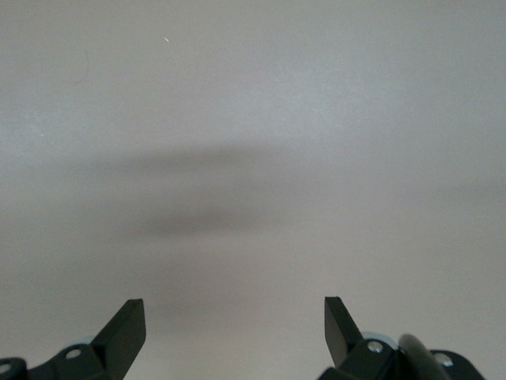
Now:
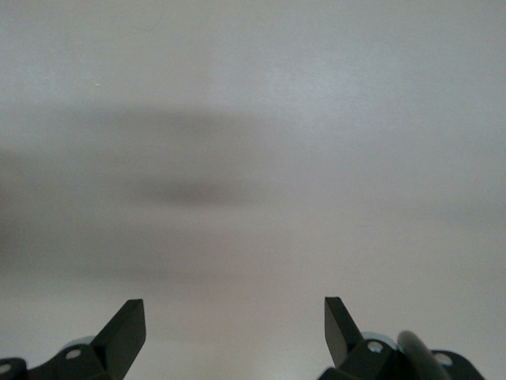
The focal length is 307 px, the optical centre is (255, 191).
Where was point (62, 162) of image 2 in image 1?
[20, 208]
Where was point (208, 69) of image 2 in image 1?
[133, 107]
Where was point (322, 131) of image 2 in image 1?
[244, 145]
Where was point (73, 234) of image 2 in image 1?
[39, 273]
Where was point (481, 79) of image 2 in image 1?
[377, 77]
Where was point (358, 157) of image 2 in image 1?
[282, 164]
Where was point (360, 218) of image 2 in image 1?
[297, 220]
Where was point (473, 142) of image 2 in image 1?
[385, 133]
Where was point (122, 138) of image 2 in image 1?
[70, 179]
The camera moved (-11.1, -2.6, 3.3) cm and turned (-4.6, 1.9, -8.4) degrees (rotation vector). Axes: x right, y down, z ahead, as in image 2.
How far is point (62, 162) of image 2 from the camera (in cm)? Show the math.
Match in image 1: (20, 208)
Lens distortion: small
Without the rotation = (20, 208) rotated by (4.6, -1.9, 8.4) degrees = (4, 147)
Parallax in x = 4 − 62 = -58 px
Pixels from centre = 4 − 255 = -251 px
Depth = (focal length × move right − pixels from centre × move ahead) ÷ parallax = (307 × (-11.1) − (-251) × 3.3) ÷ (-58) = (-3407.7 − (-828.3)) ÷ (-58) = -2579.4 ÷ (-58) = 44.5 cm
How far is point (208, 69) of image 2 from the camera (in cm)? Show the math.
Match in image 1: (133, 107)
Lens distortion: small
Without the rotation = (133, 107) rotated by (4.6, -1.9, 8.4) degrees = (134, 60)
Parallax in x = 134 − 208 = -74 px
Pixels from centre = 134 − 255 = -121 px
Depth = (focal length × move right − pixels from centre × move ahead) ÷ parallax = (307 × (-11.1) − (-121) × 3.3) ÷ (-74) = (-3407.7 − (-399.3)) ÷ (-74) = -3008.4 ÷ (-74) = 40.7 cm
